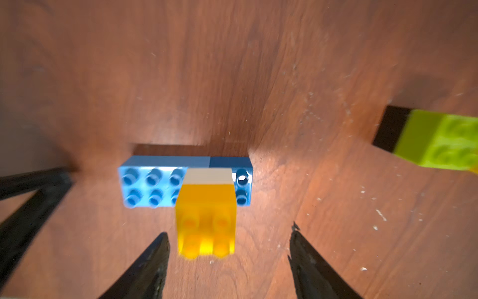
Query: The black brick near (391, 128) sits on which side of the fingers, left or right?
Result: The answer is right.
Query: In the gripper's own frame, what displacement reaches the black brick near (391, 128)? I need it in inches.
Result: You'd move 4.7 inches to the right, 1.7 inches up and 2.3 inches forward.
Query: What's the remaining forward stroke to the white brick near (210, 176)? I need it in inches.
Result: 1.1 inches forward.
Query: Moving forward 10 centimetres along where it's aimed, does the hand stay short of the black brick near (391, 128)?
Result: No
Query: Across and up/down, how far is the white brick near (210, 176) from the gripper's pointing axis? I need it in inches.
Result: The alignment correction needed for the white brick near (210, 176) in gripper coordinates is 0.7 inches to the left and 0.9 inches up.
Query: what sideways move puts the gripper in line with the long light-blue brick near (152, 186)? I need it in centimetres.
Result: 5.9 centimetres to the left.
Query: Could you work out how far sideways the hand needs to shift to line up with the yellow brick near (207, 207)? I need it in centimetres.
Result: Estimate: 1.4 centimetres to the left.
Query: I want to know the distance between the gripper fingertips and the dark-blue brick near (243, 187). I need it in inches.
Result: Around 1.5 inches, I'd say.
